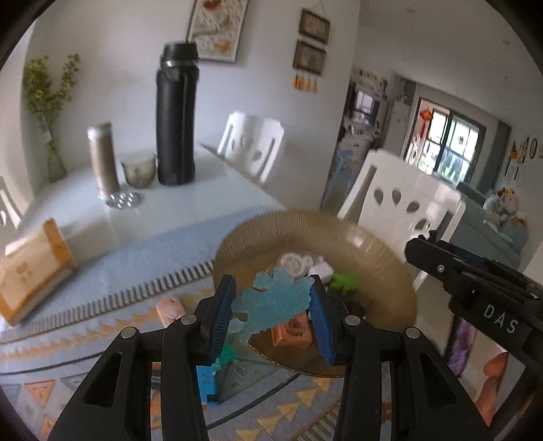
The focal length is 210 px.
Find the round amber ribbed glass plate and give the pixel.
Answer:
[379, 251]

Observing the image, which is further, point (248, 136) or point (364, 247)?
point (248, 136)

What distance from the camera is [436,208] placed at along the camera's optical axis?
0.457m

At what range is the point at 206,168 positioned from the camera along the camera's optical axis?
0.642m

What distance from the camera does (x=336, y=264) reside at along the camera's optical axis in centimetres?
33.7

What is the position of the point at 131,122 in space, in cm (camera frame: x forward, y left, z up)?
(65.2, 57.5, 43.6)

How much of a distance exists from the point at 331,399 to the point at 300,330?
0.096 m

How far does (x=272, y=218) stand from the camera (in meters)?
0.328

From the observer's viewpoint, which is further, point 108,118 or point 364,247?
point 108,118

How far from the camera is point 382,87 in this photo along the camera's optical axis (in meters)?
3.335

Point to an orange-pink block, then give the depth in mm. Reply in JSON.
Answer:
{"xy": [293, 333], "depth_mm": 212}

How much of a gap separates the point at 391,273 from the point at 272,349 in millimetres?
206

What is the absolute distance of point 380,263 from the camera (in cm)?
29.3

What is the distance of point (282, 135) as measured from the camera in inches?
24.40

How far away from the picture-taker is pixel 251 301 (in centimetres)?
11.9

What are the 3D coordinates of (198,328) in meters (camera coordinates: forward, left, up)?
(0.073, 0.028, -0.041)

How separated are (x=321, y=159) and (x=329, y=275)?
1411 mm

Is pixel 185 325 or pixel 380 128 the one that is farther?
pixel 380 128

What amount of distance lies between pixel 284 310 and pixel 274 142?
0.632m

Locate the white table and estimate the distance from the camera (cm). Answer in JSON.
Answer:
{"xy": [217, 183], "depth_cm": 56.3}

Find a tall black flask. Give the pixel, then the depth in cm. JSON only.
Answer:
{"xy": [176, 118], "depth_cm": 40.7}
